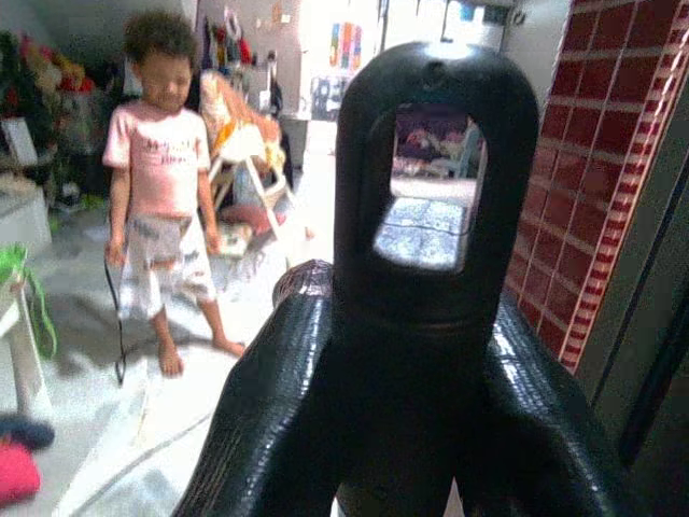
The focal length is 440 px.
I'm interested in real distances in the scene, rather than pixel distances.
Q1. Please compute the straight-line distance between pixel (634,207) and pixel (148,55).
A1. I get 1.021 m.

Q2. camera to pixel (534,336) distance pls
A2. Close to 0.067 m.

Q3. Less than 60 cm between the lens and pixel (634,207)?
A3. Yes

